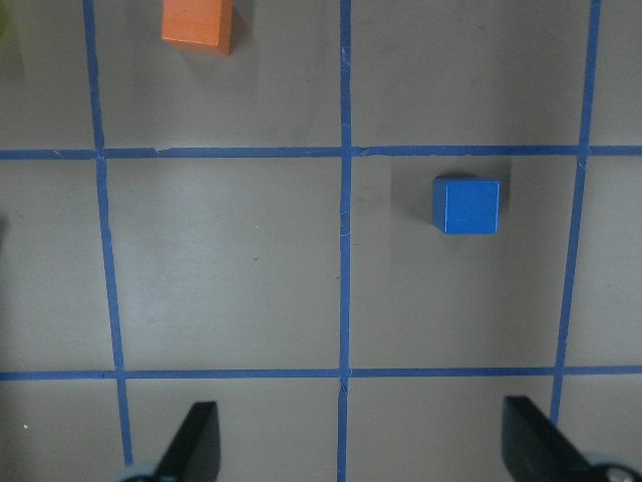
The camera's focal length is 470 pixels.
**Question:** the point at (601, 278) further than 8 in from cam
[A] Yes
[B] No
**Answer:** A

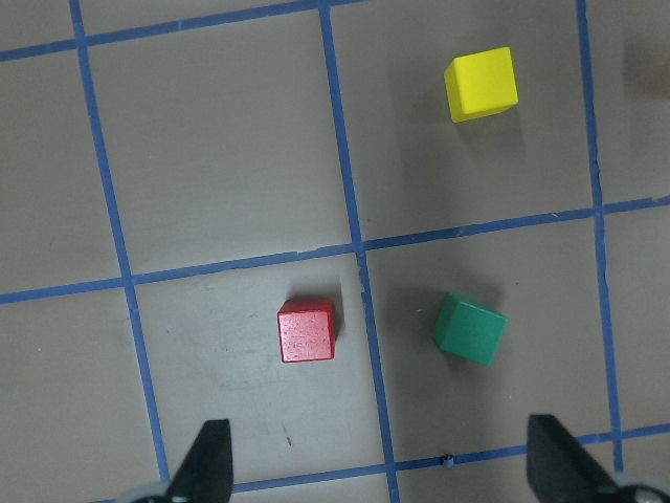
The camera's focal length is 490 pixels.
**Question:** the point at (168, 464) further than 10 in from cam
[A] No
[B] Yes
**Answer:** B

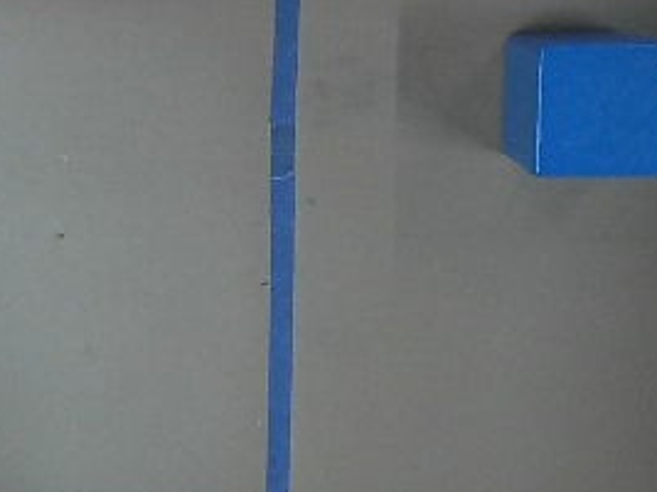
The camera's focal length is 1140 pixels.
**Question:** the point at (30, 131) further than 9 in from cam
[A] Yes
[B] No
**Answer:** A

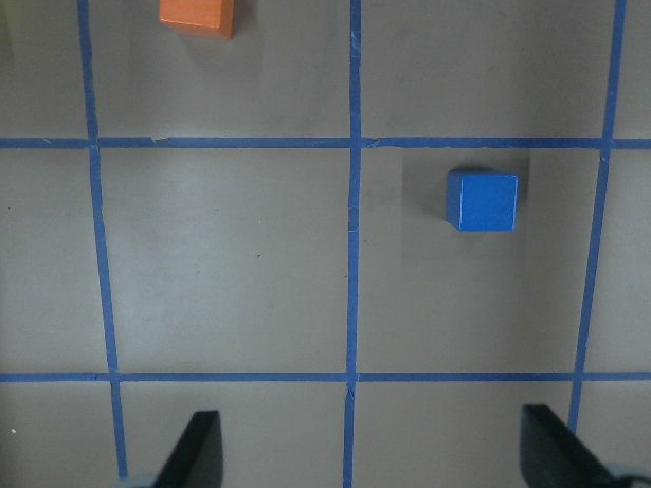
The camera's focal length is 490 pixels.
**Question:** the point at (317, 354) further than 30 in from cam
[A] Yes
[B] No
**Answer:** B

